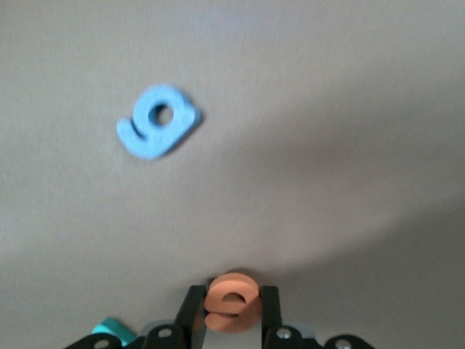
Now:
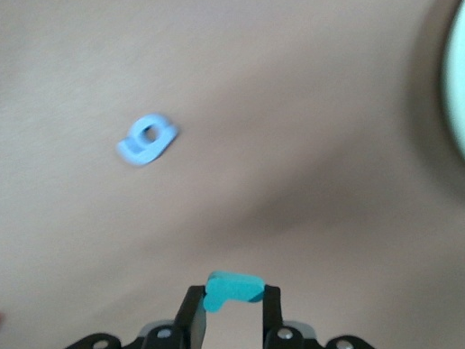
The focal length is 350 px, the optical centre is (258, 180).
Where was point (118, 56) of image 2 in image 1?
[132, 2]
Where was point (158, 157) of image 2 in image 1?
[172, 149]
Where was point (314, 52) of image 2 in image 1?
[425, 7]
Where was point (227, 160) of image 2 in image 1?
[270, 164]
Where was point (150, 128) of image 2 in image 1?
[163, 106]
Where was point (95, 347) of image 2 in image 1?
on the gripper
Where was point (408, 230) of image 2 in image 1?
out of view
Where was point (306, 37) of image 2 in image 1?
out of view
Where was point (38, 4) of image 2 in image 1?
out of view
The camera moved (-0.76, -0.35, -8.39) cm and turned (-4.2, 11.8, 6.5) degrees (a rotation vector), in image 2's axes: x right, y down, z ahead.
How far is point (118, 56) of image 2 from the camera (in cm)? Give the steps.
Match in image 1: (132, 2)
Lens distortion: small
With the camera's turn undone = (132, 2) rotated by (4.2, -11.8, -6.5) degrees = (10, -32)
Disparity in x = 10 − 118 = -108 px
Pixels from centre = 10 − 258 = -248 px
Depth = (focal length × move right − pixels from centre × move ahead) / disparity = (350 × (-0.76) − (-248) × (-8.39)) / (-108) = (-266 − 2080.72) / (-108) = -2346.72 / (-108) = 21.7 cm
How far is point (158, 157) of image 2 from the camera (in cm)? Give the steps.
Match in image 1: (172, 149)
Lens distortion: small
With the camera's turn undone = (172, 149) rotated by (4.2, -11.8, -6.5) degrees = (84, 135)
Disparity in x = 84 − 158 = -74 px
Pixels from centre = 84 − 258 = -174 px
Depth = (focal length × move right − pixels from centre × move ahead) / disparity = (350 × (-0.76) − (-174) × (-8.39)) / (-74) = (-266 − 1459.86) / (-74) = -1725.86 / (-74) = 23.3 cm
